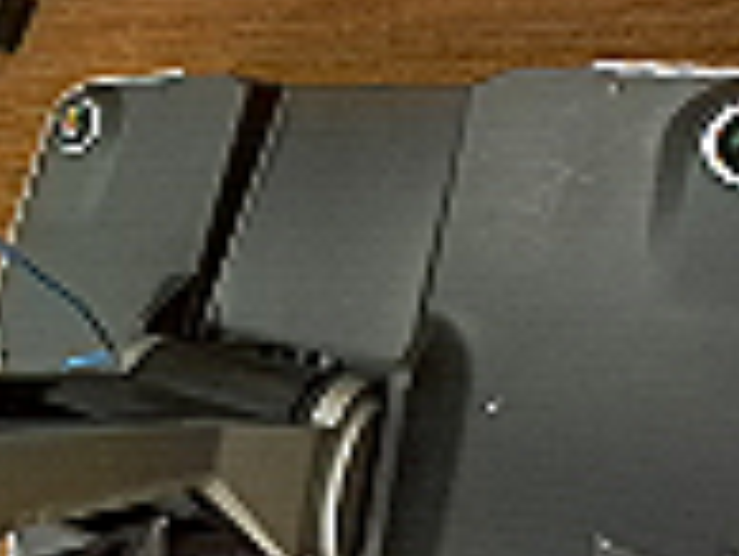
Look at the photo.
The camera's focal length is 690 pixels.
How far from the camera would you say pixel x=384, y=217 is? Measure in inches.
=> 21.4 inches
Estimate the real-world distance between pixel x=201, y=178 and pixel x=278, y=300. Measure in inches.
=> 4.9 inches
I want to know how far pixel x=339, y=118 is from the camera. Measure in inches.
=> 23.5 inches
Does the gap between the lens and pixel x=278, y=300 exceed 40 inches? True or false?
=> false
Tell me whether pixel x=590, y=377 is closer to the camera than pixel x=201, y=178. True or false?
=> true
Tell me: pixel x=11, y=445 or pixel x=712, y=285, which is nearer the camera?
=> pixel x=11, y=445
